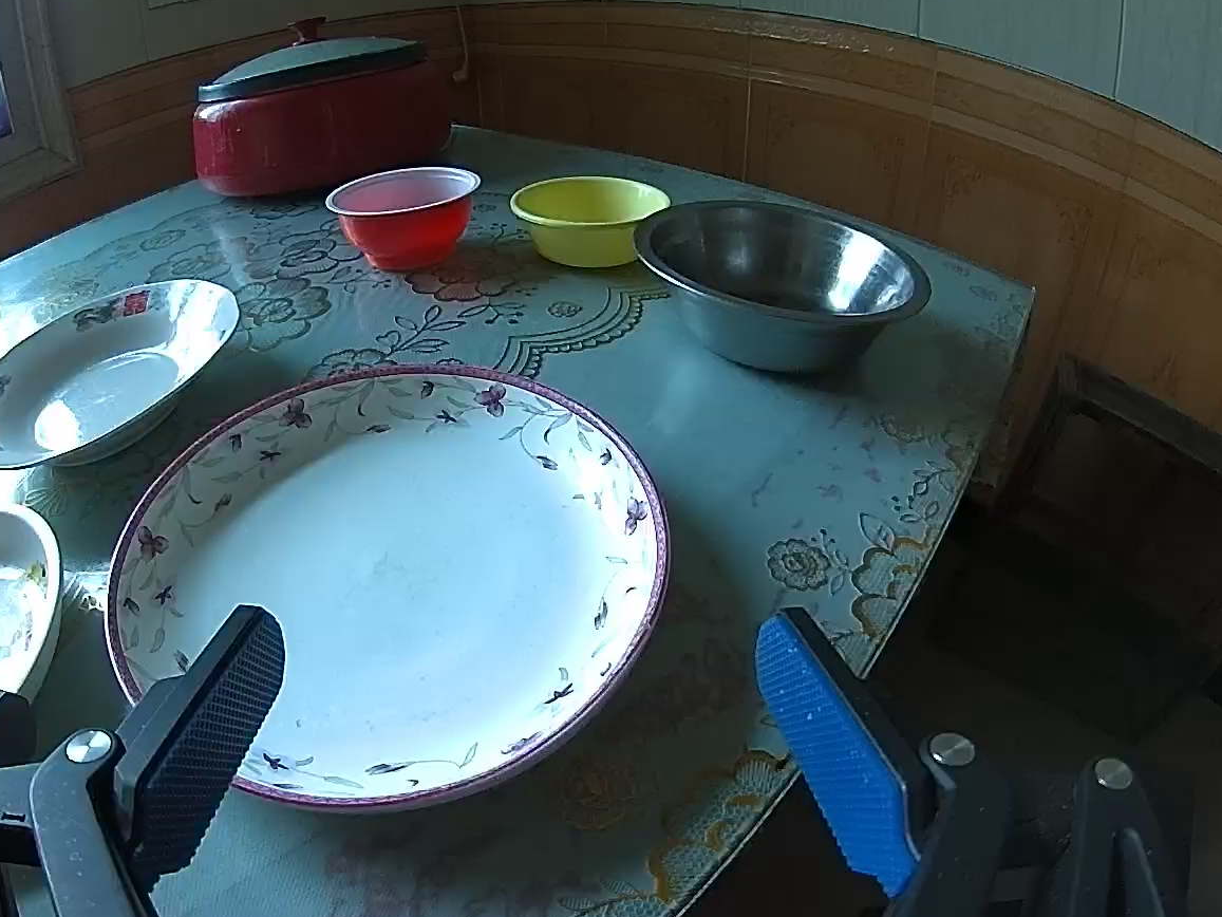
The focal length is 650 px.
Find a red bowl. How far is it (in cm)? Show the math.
Position in the image: (409, 216)
Endpoints: (342, 230), (472, 209)
Size in pixels = √((472 − 342)² + (230 − 209)²) = 132 px
Real size ≈ 9.4 cm
Depth = focal length × real size / size in pixels = 650 × 9.4 / 132 = 46.3 cm
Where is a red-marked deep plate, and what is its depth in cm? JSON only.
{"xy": [100, 372], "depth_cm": 36.4}
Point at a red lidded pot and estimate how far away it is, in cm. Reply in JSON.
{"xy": [322, 113], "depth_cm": 60.4}
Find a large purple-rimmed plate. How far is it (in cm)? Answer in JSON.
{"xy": [407, 567], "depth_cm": 23.6}
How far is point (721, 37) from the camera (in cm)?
116.2
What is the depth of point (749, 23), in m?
1.102
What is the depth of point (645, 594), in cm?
19.9
